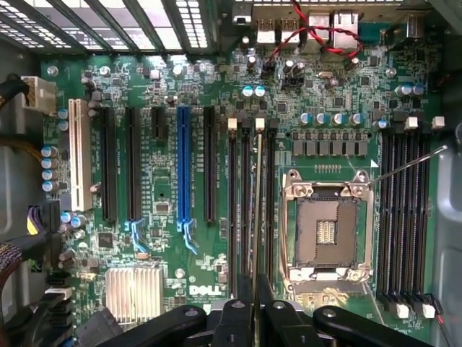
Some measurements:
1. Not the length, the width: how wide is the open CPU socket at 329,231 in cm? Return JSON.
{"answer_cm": 7.7}
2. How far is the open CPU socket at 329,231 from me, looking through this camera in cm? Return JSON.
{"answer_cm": 23.6}
